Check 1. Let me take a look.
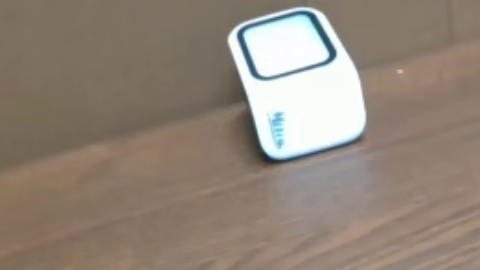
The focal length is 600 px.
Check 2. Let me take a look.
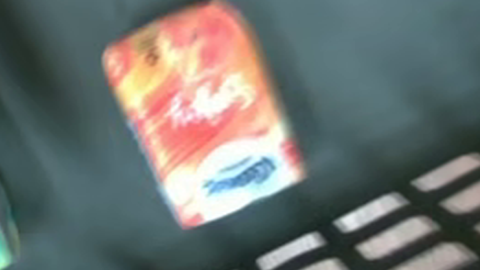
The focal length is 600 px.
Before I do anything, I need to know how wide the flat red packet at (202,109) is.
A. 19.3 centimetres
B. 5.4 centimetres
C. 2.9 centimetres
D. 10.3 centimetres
B.
